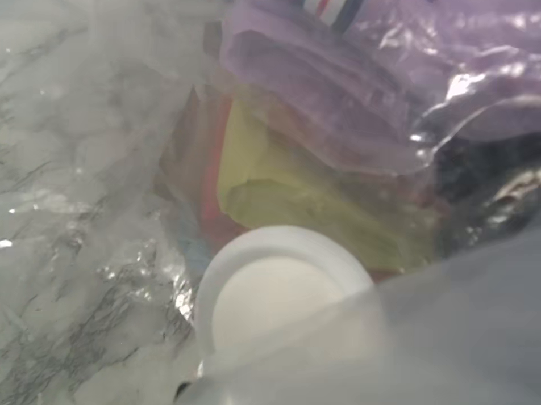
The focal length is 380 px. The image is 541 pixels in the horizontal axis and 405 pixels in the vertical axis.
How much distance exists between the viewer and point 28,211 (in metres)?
0.23

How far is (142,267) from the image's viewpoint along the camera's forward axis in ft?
0.80

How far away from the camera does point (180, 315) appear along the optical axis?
238 mm

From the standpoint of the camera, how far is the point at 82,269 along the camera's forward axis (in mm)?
230

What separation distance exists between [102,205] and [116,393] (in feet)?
0.37

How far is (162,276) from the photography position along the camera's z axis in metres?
0.24

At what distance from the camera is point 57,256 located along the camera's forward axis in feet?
0.75

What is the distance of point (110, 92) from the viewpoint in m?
0.29

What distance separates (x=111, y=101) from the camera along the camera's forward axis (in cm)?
28.6

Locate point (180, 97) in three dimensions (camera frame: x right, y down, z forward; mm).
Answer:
(-75, -82, 306)

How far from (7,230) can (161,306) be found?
0.378ft

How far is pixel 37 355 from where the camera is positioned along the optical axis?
8.03 inches

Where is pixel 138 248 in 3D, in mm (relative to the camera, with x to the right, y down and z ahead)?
(-90, 30, 247)

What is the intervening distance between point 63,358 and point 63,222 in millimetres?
82

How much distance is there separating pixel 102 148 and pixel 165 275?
4.08 inches

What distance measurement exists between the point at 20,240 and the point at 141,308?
3.64 inches

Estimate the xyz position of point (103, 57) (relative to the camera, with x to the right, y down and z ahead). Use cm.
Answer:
(-14.5, -11.9, 30.3)
